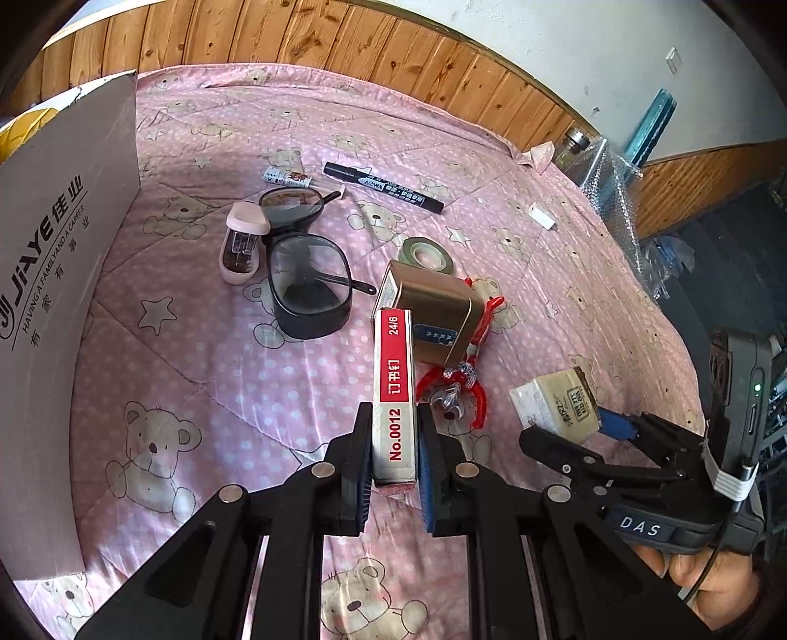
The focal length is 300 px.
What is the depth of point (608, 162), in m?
0.610
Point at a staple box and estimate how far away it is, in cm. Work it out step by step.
Pixel: (394, 389)
Edges: (373, 396), (415, 396)
Apparent size = 415 - 373 = 42 px
Real size ≈ 1.4 cm
Distance from the camera = focal length · real size / apparent size = 300 · 1.4 / 42 = 10.0 cm
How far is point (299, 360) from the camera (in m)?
0.166
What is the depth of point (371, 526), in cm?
13.0
